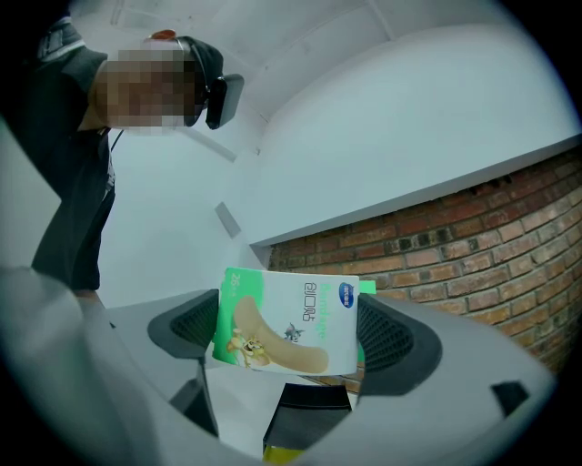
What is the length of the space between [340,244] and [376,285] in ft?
0.744

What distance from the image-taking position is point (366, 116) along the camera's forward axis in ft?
1.659

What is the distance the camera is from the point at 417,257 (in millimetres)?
367

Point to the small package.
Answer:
(286, 320)

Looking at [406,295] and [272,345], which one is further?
[406,295]

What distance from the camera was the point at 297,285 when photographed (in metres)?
0.084

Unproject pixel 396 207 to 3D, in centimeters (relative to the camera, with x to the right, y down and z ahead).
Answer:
(37.1, -8.3, 40.9)

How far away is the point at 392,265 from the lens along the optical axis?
420mm

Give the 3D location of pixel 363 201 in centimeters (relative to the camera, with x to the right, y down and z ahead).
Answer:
(24.7, -10.1, 42.7)

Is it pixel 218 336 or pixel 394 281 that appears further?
pixel 394 281

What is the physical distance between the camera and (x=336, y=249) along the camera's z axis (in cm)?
59.7

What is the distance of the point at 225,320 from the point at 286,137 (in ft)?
3.963

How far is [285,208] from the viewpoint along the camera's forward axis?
27.41 inches

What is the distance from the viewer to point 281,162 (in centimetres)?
89.0

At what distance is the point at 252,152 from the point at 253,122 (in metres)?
0.527

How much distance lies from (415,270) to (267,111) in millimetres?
2195

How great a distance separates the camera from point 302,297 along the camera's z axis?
0.081 m

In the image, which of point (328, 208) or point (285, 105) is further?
point (285, 105)
